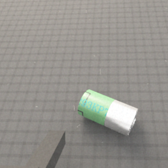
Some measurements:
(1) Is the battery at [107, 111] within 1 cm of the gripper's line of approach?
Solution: No
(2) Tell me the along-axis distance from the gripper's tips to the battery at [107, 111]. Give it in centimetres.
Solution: About 0.9 cm
